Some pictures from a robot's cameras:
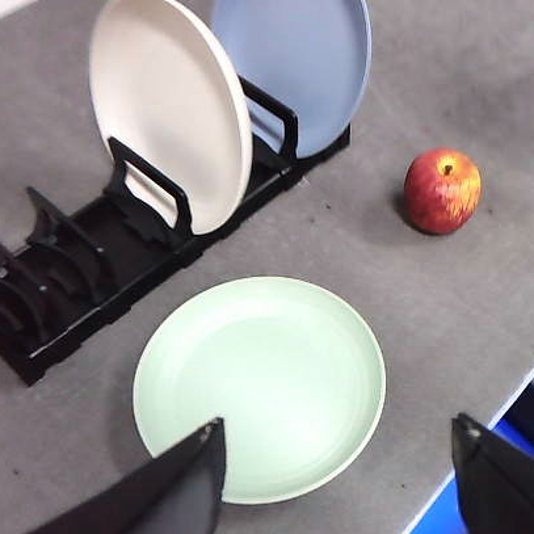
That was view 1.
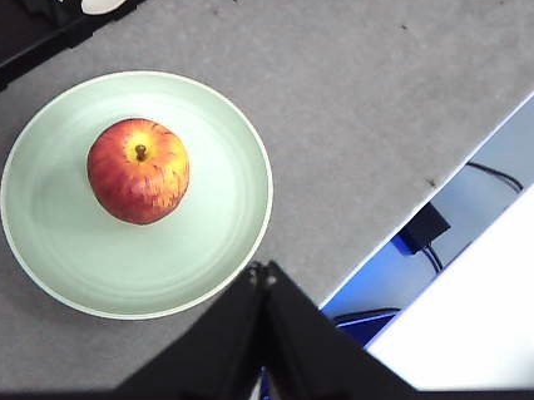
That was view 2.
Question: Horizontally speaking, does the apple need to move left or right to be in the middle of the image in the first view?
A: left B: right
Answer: A: left

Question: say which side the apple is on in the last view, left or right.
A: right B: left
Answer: B: left

